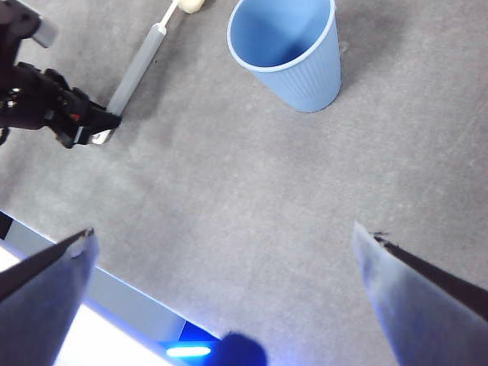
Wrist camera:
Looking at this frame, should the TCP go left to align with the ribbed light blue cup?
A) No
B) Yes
A
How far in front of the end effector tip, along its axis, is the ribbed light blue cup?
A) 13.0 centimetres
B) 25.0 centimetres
B
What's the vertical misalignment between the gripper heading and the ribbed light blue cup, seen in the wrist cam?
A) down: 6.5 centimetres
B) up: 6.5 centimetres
B
